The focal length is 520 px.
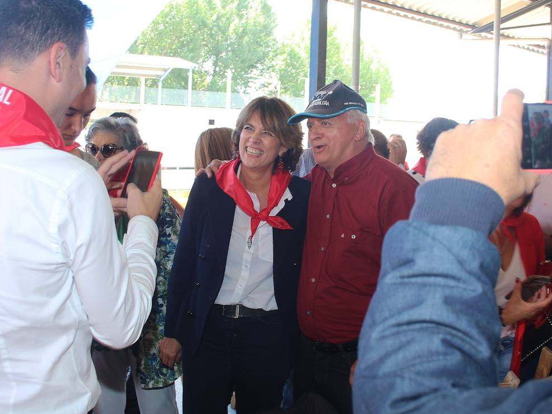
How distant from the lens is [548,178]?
10.4ft

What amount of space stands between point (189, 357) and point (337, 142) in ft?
3.92

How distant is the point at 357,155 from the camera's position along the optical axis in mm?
2364

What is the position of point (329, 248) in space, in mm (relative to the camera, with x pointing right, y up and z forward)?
(237, -182, 2263)

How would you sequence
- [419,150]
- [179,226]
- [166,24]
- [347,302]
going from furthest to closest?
[166,24] > [419,150] > [179,226] > [347,302]

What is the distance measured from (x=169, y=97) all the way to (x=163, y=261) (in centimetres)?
1785

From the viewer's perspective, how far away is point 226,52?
1372 inches

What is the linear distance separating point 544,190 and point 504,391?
10.1ft

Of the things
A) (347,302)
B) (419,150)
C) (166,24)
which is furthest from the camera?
(166,24)

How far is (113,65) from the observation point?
459 centimetres

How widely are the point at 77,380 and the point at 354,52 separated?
408 cm

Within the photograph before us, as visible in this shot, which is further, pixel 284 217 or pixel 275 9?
pixel 275 9

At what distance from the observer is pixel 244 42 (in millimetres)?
34899

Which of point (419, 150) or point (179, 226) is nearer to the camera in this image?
point (179, 226)

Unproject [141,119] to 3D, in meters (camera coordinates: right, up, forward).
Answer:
(-3.63, 2.37, 14.34)

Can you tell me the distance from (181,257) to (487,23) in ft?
23.9

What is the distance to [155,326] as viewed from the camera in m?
2.51

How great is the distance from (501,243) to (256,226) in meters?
1.14

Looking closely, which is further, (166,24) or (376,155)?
(166,24)

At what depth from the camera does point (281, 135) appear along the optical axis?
8.41ft

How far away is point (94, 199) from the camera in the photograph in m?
1.08

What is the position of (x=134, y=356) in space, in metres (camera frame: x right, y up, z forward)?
(-0.68, -0.72, 2.55)

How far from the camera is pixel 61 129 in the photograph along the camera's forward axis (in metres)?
1.95
